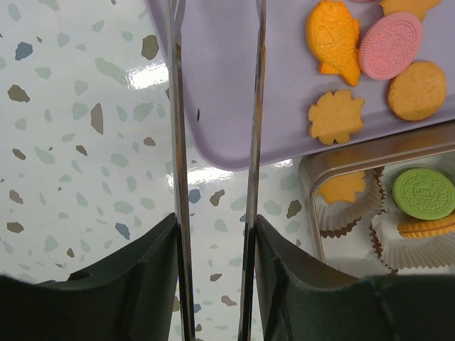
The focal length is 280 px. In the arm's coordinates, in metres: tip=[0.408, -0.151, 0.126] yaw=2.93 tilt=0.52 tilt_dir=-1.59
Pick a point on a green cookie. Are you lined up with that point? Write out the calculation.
Green cookie: at (424, 193)
Where the gripper would land: (234, 161)
Gap right in the picture ~ 0.155 m
Gap up in the picture ~ -0.015 m
Picture right, in the arm's axes = (cos(yaw), sin(yaw)) = (cos(2.93), sin(2.93)) = (-0.978, 0.210)
Picture up, in the arm's axes = (-sin(yaw), cos(yaw)) = (-0.210, -0.978)
Move = gap right * picture right + gap up * picture up = 0.155 * (-0.978, 0.210) + (-0.015) * (-0.210, -0.978) = (-0.148, 0.047) m
New position = tip + move = (0.408, -0.151) + (-0.148, 0.047) = (0.260, -0.104) m
Distance to move = sqrt((-0.148)**2 + 0.047**2) = 0.155 m
Lined up (within 0.02 m)? 0.155 >= 0.02, so no
